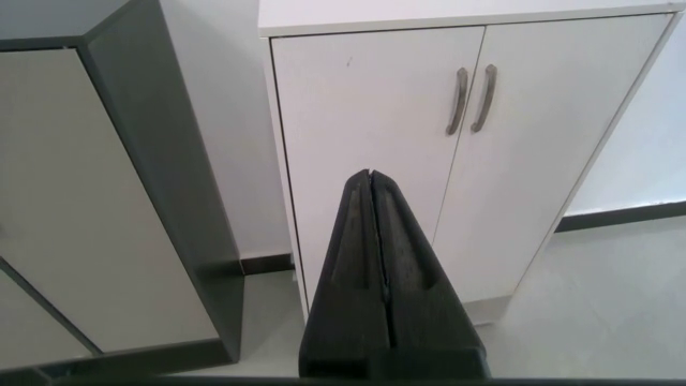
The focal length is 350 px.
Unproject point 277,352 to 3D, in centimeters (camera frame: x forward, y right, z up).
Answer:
(79.8, -14.9, -35.4)

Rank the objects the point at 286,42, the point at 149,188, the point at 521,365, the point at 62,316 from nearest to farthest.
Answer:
the point at 286,42 → the point at 149,188 → the point at 62,316 → the point at 521,365

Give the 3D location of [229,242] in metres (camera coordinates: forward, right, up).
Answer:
(0.831, -0.267, -0.107)

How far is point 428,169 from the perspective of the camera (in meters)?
0.486

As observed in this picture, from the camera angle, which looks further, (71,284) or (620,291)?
(620,291)

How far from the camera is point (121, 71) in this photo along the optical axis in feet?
1.274

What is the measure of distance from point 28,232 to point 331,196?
1.312ft

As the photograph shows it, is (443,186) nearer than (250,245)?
Yes

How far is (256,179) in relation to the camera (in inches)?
29.92

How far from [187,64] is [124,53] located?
19.9 cm

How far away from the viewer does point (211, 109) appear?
64.3cm

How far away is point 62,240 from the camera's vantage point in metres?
0.471

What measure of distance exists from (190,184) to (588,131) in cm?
61.1

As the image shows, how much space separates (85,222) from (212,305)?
10.49 inches

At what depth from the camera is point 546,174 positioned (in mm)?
527

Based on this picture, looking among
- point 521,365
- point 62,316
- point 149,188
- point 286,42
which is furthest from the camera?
point 521,365

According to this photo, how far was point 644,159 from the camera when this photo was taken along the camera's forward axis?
0.895 m

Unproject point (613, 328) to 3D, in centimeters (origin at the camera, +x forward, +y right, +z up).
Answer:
(83.3, 65.3, -31.5)

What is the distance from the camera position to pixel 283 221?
2.798ft

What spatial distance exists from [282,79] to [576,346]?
88.3cm

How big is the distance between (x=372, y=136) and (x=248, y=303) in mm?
635

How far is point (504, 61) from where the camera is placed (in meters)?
0.401
